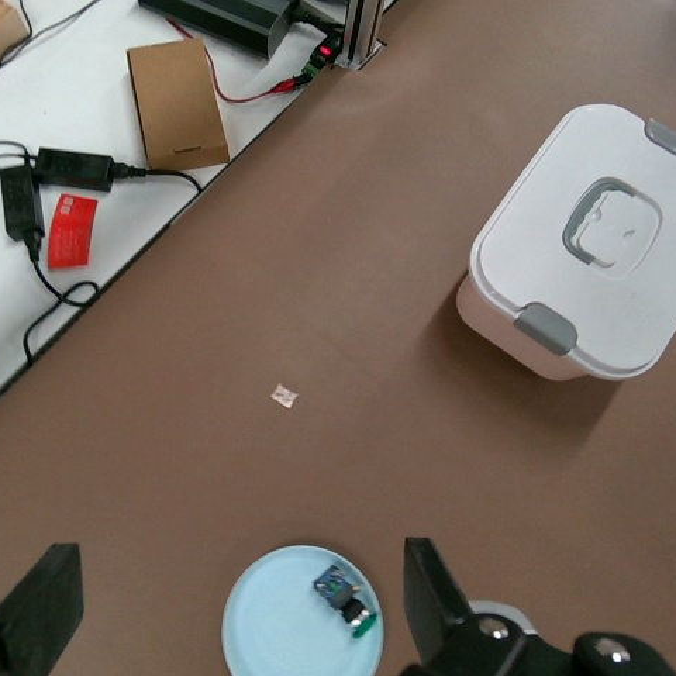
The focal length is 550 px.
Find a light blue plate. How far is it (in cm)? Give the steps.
Location: (280, 630)
Opposite edges: (226, 610), (380, 610)
Span in the image = 380 - 226 = 154 px
Actual span ~ 18.2 cm
Depth = focal length * actual span / span in the image = 550 * 18.2 / 154 = 65.0 cm
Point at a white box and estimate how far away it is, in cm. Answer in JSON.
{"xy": [593, 257], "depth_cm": 61.9}
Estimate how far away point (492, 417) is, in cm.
72.0
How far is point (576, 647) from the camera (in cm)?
10.4
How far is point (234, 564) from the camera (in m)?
0.663
